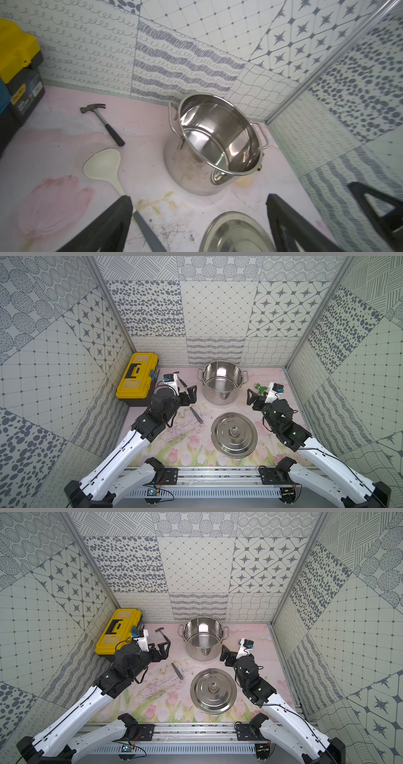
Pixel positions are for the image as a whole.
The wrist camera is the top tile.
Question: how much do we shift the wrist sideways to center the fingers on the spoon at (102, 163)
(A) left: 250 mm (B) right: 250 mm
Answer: A

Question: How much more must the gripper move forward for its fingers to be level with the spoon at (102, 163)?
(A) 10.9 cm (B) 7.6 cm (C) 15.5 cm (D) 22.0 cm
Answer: D

